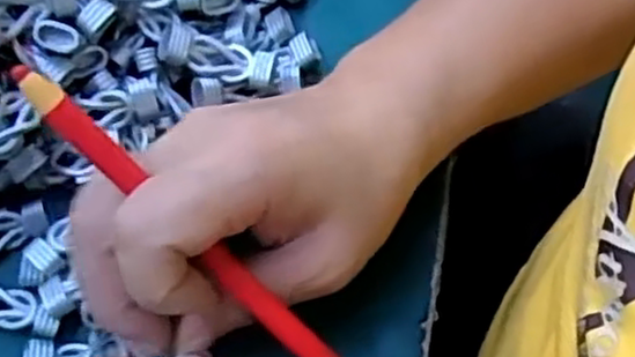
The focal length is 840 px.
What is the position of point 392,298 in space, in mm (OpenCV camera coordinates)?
(29, 46, 315)

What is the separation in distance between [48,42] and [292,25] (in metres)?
0.099

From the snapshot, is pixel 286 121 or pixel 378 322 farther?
pixel 378 322

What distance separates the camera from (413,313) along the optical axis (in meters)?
0.314

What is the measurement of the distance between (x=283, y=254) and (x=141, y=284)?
49 millimetres

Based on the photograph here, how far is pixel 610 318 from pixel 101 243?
5.68 inches

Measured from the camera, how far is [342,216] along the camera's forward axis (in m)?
0.256

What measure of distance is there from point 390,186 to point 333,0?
13.4 centimetres

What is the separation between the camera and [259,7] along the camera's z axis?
1.178ft

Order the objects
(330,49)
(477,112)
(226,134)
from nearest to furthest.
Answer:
(226,134) < (477,112) < (330,49)

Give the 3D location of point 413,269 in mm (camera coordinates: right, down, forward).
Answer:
(37, 35, 318)

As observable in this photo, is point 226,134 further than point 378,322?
No

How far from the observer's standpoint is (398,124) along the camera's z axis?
0.911ft

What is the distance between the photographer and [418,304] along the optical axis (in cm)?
31.5

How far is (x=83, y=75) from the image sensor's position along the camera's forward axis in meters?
0.321

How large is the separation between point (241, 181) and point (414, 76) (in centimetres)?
8.2

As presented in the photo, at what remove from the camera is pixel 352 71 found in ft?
0.955

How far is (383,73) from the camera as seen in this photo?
28.5 centimetres

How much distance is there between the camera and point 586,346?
0.756 feet

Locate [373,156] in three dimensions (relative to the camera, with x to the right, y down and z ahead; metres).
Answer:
(0.018, -0.007, 0.266)

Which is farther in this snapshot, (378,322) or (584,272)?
(378,322)

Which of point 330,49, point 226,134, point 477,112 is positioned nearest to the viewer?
point 226,134
